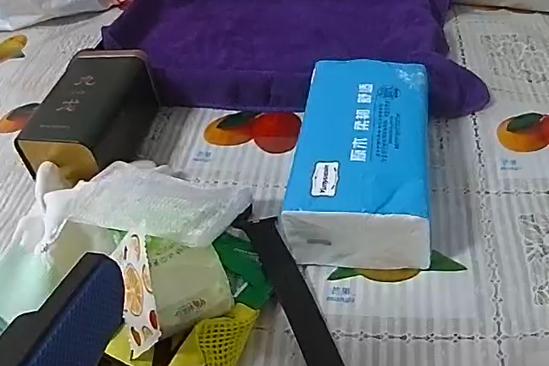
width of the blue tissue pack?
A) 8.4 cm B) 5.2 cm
A
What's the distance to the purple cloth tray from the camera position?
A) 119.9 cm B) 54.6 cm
B
